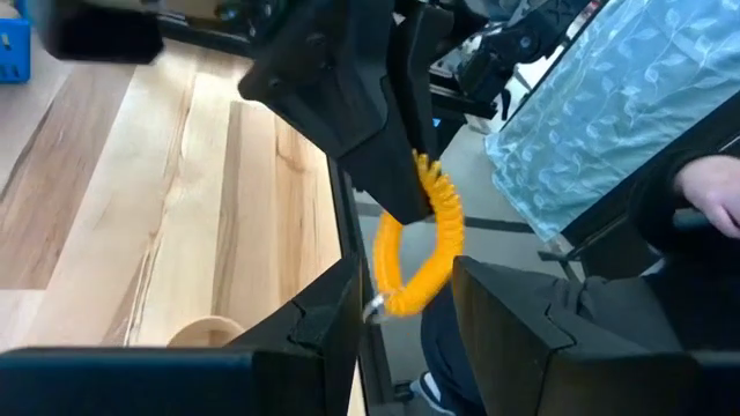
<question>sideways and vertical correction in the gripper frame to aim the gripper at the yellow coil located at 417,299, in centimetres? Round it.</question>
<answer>Right 1 cm / down 2 cm</answer>
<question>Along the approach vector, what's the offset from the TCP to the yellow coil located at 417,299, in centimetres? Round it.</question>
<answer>About 2 cm</answer>
